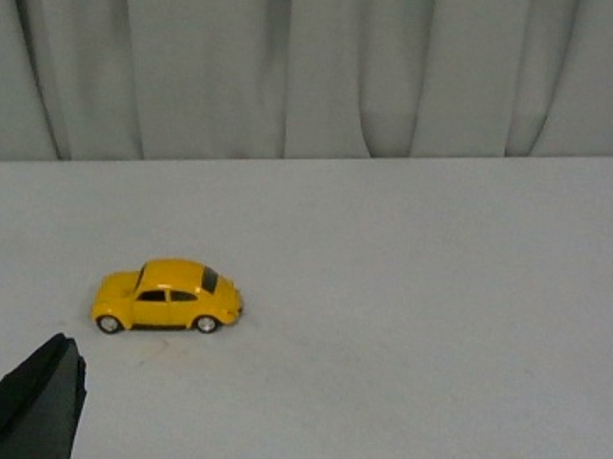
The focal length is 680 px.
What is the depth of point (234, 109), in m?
0.633
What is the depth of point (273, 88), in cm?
62.5
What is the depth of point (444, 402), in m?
0.427
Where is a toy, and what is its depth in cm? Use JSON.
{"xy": [175, 293], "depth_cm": 45.1}
